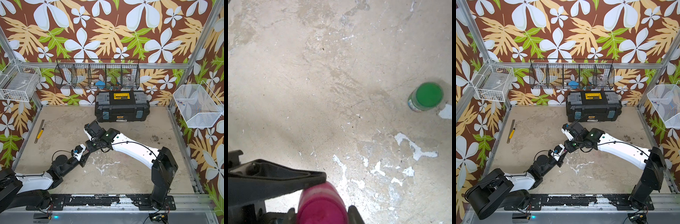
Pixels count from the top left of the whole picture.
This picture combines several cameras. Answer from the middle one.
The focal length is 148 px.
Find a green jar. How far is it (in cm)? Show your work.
Location: (426, 97)
Edge pixels: (417, 88), (434, 107)
Span in pixels = √((434 − 417)² + (107 − 88)²) = 25 px
Physical span ≈ 3.2 cm
Depth = focal length × physical span / span in pixels = 148 × 3.2 / 25 = 18.9 cm
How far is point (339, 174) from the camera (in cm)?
25.1
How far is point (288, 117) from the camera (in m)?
0.284
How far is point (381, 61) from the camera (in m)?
0.247
